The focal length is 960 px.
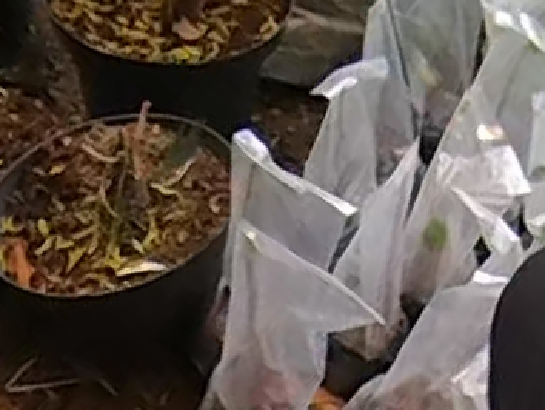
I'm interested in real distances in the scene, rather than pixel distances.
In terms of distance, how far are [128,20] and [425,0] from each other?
321 millimetres

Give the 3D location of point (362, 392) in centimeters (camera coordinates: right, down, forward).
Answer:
(7.5, 15.5, 79.8)

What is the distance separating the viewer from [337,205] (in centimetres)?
73.1

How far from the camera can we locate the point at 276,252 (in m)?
0.657

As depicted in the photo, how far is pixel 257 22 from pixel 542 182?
0.403 meters

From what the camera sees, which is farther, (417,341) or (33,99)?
(33,99)

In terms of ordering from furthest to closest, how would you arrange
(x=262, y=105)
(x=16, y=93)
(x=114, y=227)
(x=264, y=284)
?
1. (x=262, y=105)
2. (x=16, y=93)
3. (x=114, y=227)
4. (x=264, y=284)

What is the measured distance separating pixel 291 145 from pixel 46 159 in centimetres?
35.6

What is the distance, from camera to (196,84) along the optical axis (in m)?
1.231

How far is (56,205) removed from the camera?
35.40 inches

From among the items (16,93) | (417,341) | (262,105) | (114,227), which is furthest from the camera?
(262,105)

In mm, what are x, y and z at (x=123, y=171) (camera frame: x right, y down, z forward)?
(-131, -29, 844)

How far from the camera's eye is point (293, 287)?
26.32 inches

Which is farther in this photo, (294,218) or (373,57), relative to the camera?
(373,57)

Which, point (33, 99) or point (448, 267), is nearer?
point (448, 267)

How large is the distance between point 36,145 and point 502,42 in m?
0.443

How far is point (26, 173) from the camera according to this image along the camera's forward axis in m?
0.914

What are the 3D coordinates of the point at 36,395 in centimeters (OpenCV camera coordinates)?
(-22.0, 17.7, 87.2)

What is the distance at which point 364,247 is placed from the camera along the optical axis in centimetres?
78.7

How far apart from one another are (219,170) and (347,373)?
0.219 meters

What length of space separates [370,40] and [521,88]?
0.143 meters

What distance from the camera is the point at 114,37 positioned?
1.039 meters

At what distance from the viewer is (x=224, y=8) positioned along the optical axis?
109.4cm
